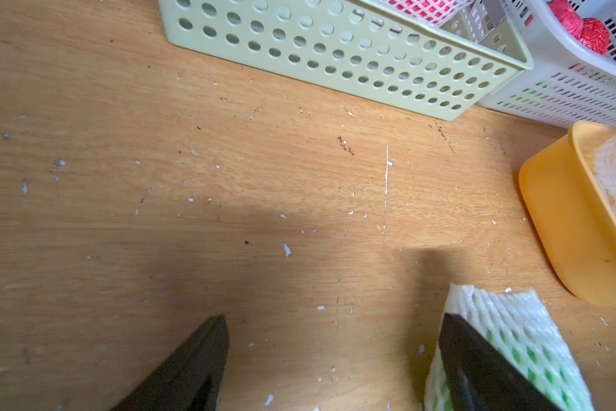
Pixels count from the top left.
Along the direction of approach, how far does the pale green basket seen at (269, 9) lie ahead of the tips? Round it. Reply in plain English. Answer: The pale green basket seen at (269, 9) lies ahead of the gripper tips, along the gripper axis, by 13 centimeters.
Along the direction of approach, how far does the yellow tray seen at (597, 264) lie ahead of the tips? Round it. Reply in plain English. Answer: The yellow tray seen at (597, 264) lies ahead of the gripper tips, along the gripper axis, by 10 centimeters.
side-to-side offset of the yellow tray seen at (597, 264) from fingertips
Round it. Reply in plain English. Answer: Compared with the fingertips, the yellow tray seen at (597, 264) sits off to the side by 22 centimeters to the right.
Shift the hand to face the pale green basket seen at (269, 9): how much over and up or down? Round it. Reply in plain English. Answer: Centering the claw on the pale green basket seen at (269, 9) means moving it 4 centimeters to the left and 10 centimeters up.
